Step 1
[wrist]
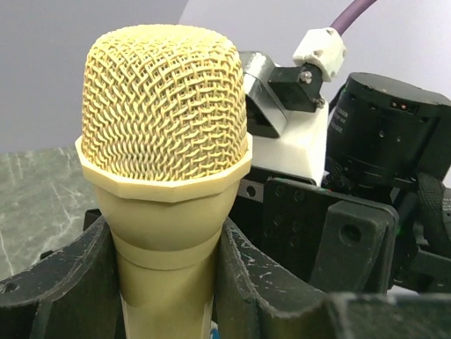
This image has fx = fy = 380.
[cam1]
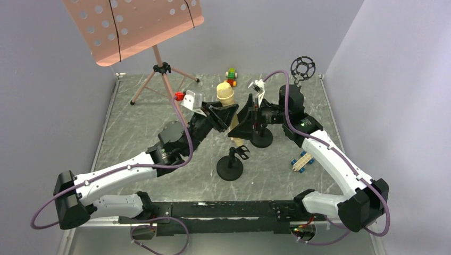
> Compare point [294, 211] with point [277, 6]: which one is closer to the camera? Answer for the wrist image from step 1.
point [294, 211]
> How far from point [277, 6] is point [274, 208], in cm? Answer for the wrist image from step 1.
61.2 cm
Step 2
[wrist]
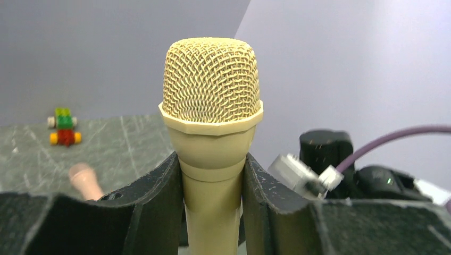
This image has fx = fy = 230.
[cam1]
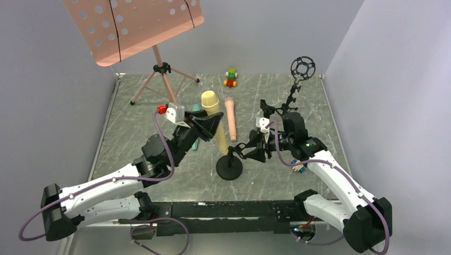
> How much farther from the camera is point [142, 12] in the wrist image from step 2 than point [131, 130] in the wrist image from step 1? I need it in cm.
50.8 cm
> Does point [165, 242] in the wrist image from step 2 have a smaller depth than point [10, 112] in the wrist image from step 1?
yep
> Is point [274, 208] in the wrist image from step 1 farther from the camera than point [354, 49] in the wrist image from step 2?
nope
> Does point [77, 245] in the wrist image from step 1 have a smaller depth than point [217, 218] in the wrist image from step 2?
yep
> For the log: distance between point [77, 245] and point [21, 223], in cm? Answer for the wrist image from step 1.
56.5 cm
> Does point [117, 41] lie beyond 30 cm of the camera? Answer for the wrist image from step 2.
yep
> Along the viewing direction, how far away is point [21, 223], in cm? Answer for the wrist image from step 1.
58.3 cm
